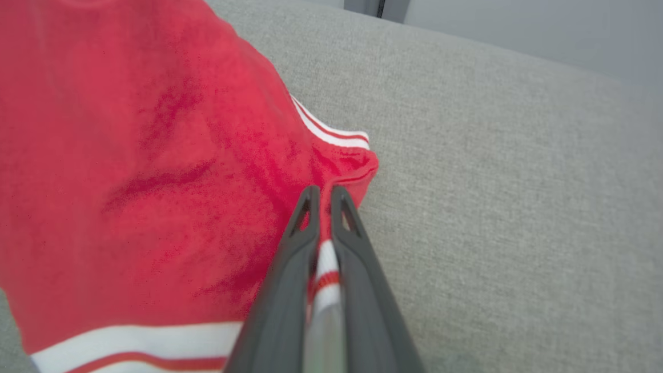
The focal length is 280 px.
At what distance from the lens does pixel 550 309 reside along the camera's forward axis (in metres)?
0.14

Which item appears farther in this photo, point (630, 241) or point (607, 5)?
point (607, 5)

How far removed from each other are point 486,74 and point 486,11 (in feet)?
1.03

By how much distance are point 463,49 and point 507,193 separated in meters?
0.12

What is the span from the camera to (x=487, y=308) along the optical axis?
0.447 feet

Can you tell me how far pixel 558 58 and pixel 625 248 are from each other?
43.2cm

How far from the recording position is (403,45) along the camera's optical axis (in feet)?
0.68

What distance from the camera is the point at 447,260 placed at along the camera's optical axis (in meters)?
0.14

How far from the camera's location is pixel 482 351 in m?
0.13

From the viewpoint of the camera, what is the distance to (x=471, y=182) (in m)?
0.16

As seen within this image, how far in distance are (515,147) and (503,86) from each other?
5.4 centimetres

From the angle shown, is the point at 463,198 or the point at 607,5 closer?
the point at 463,198

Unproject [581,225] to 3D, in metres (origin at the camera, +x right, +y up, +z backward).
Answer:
(0.141, -0.022, -0.156)

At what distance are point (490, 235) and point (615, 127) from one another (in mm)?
138

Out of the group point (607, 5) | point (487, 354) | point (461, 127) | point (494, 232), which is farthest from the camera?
point (607, 5)

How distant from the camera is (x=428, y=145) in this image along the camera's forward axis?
16.9cm

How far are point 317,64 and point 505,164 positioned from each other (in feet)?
0.45

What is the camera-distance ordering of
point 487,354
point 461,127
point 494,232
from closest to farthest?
1. point 487,354
2. point 494,232
3. point 461,127

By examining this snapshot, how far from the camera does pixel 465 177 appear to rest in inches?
6.39

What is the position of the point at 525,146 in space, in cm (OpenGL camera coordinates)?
(12.2, 2.5, -17.4)

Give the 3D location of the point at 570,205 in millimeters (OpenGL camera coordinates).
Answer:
(138, -11, -160)

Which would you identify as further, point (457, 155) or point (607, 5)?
point (607, 5)

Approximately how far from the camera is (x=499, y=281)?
141 millimetres
